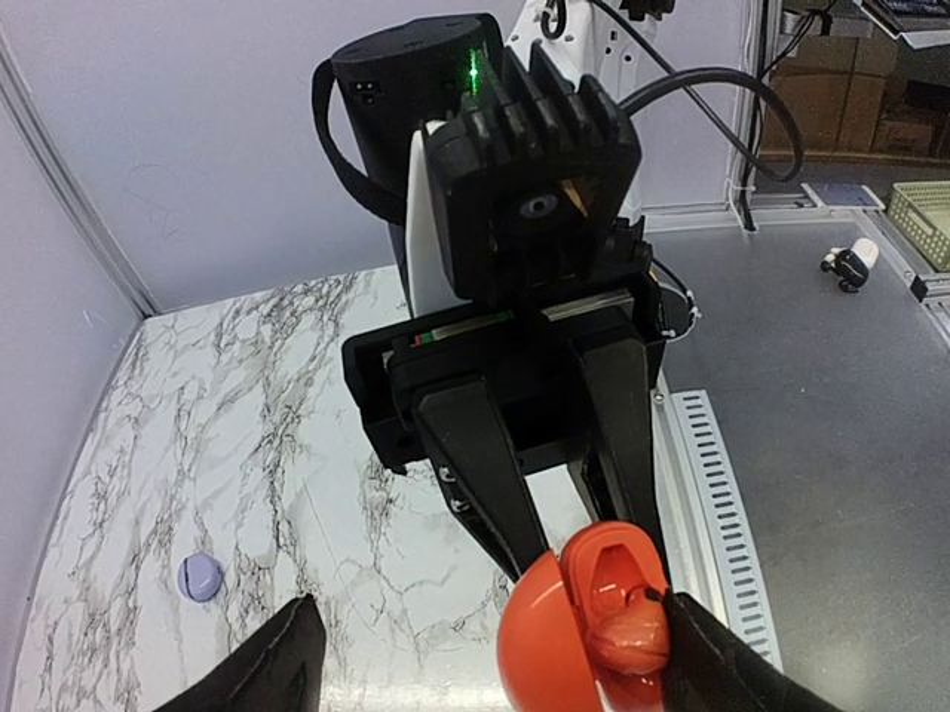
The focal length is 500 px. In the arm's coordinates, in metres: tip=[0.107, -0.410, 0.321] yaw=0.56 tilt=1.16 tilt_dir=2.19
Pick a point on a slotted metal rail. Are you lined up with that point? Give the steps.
Slotted metal rail: pixel (713, 491)
Where the gripper would land, going straight down: (549, 700)
Error right in the image ≈ 0.162 m
Error up in the image ≈ 0.164 m
Image right, in the arm's axes = (cos(yaw), sin(yaw)) = (cos(0.56), sin(0.56)) = (0.847, 0.531)
Image up, in the arm's axes = (-sin(yaw), cos(yaw)) = (-0.531, 0.847)
Move = error right × image right + error up × image up = 0.162 × (0.847, 0.531) + 0.164 × (-0.531, 0.847) = (0.050, 0.225) m
Target = tip + move = (0.107, -0.410) + (0.050, 0.225) = (0.157, -0.185) m
Length of the move = √(0.050² + 0.225²) = 0.230 m
Lined up (within 0.02 m)? 0.230 ≥ 0.02, so no
